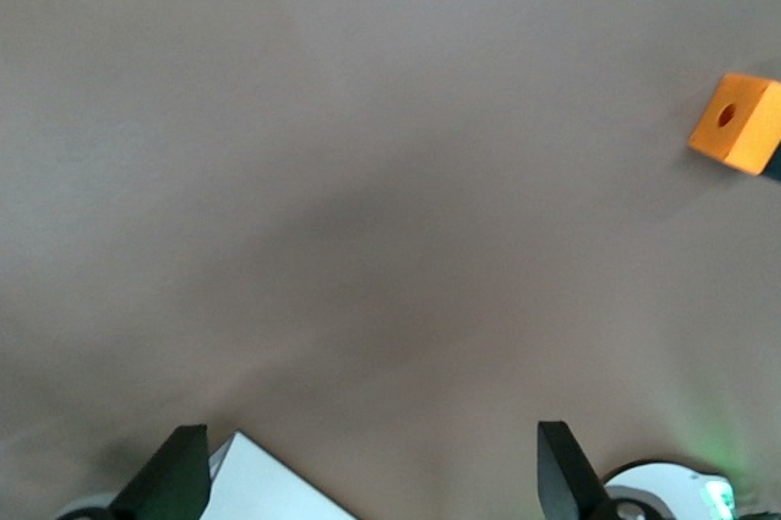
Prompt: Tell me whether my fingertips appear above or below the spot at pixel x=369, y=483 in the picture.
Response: above

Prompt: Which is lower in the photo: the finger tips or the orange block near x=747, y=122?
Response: the finger tips

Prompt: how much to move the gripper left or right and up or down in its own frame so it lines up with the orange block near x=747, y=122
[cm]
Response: right 28.9cm, then up 11.2cm

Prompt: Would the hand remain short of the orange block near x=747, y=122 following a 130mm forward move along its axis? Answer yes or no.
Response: yes

